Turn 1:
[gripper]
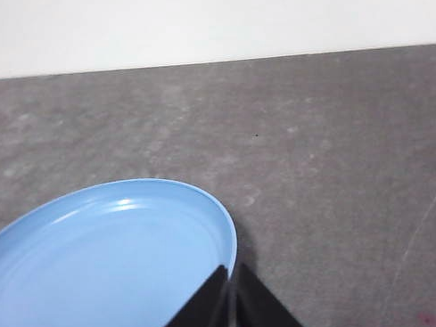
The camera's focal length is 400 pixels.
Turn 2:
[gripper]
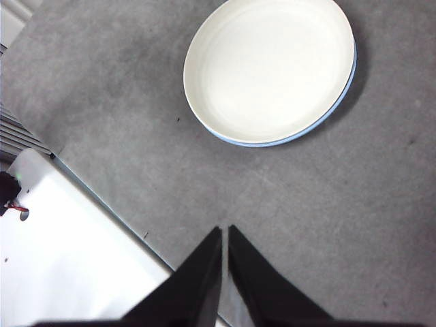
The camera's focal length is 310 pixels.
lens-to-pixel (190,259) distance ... 9.4 cm
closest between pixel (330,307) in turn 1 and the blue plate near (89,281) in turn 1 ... Pixel (330,307) in turn 1
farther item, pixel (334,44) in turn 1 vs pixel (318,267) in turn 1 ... Pixel (334,44) in turn 1
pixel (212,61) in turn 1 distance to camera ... 72.9 cm
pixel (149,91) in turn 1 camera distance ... 64.5 cm
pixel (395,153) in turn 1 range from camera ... 38.7 cm
